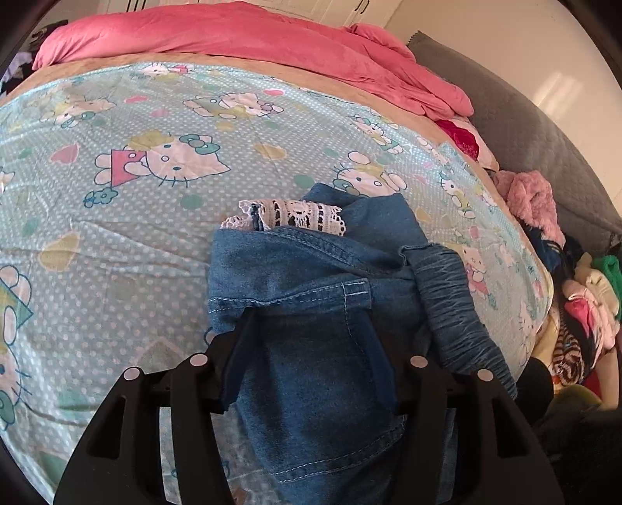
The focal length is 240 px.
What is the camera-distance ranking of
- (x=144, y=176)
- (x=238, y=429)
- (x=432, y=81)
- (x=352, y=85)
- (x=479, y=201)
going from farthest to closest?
(x=432, y=81) → (x=352, y=85) → (x=479, y=201) → (x=144, y=176) → (x=238, y=429)

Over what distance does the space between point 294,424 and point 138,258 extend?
0.404ft

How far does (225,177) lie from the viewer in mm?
180

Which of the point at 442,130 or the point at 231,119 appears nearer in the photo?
the point at 231,119

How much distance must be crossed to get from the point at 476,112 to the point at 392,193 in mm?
1449

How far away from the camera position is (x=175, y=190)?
15.3 cm

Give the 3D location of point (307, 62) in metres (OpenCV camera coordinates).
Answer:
(-0.003, -0.539, 0.501)

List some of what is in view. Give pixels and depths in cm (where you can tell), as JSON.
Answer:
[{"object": "grey headboard", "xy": [544, 128]}, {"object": "pink duvet", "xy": [233, 35]}, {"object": "cartoon-cat bed sheet", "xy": [136, 175], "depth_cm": 14.4}]

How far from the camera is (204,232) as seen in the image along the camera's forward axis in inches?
5.68

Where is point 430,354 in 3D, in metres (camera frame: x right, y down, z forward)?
(0.077, 0.062, 0.128)

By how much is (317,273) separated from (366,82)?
81.7cm

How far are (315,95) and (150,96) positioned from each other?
0.946ft

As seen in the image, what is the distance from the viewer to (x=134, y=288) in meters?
0.10

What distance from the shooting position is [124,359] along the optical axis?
0.271 feet

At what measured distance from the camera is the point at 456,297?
13.0cm

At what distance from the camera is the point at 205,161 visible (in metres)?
0.18

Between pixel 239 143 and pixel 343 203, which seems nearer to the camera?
pixel 343 203

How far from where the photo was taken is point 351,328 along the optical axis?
0.389 ft
